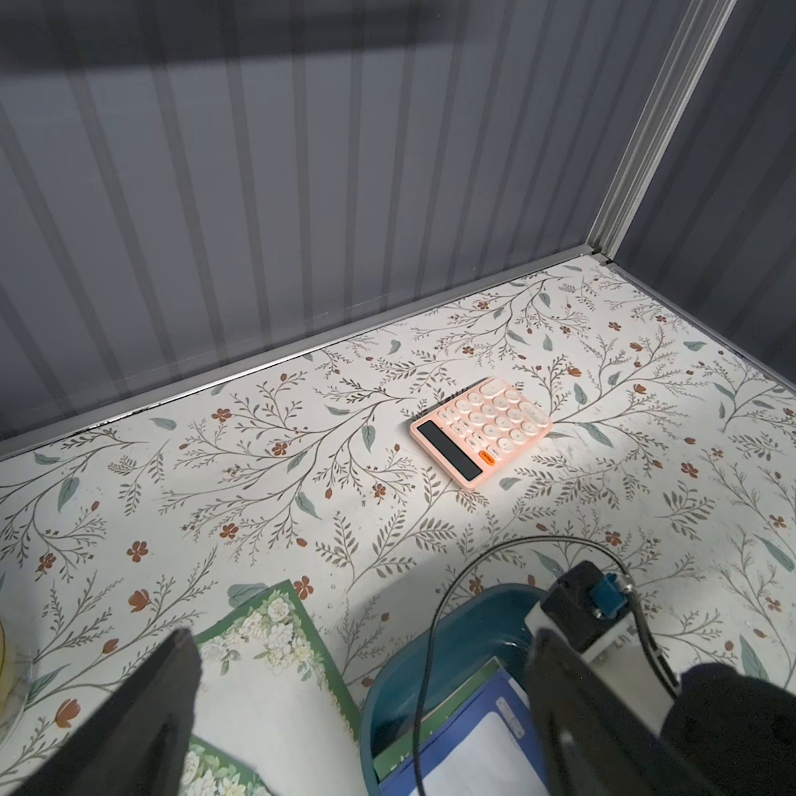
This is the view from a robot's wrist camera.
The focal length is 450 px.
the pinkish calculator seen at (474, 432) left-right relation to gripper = Right
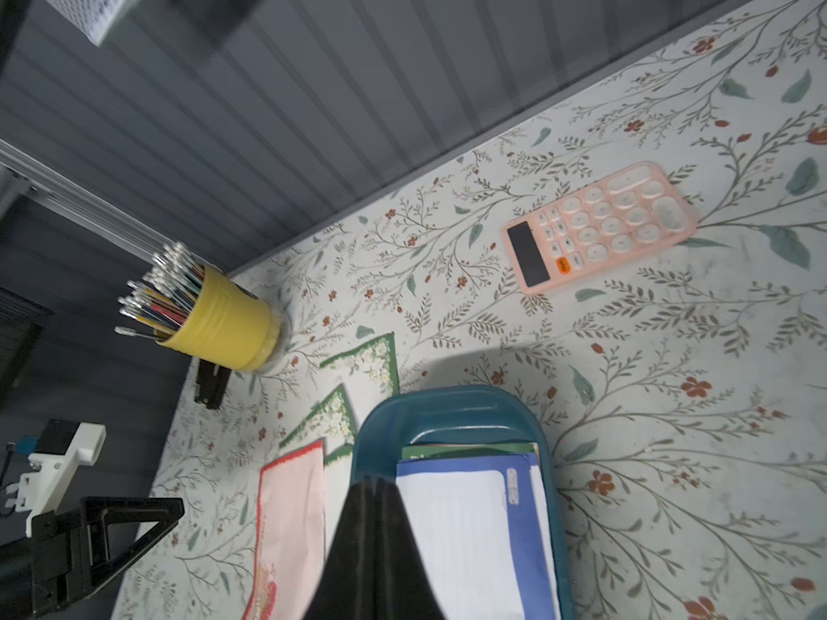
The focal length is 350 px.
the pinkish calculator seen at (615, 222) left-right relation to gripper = Right
